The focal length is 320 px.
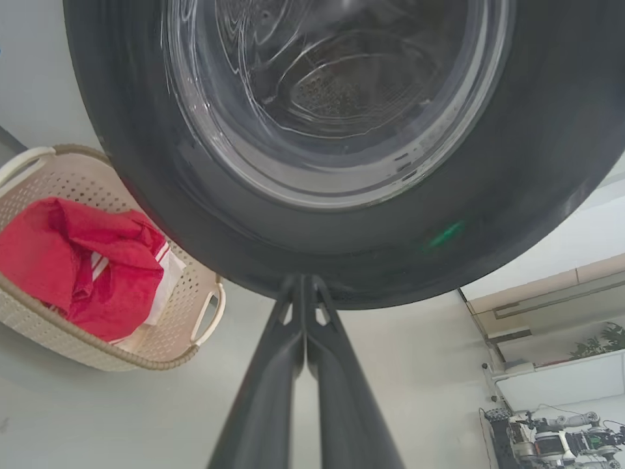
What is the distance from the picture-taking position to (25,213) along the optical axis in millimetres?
317

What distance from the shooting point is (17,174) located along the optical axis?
30.7 centimetres

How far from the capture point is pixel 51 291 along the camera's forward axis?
12.88 inches

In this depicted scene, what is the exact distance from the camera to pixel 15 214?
1.034 ft

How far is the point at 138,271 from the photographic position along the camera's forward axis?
0.415 metres

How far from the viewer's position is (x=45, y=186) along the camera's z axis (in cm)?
34.2
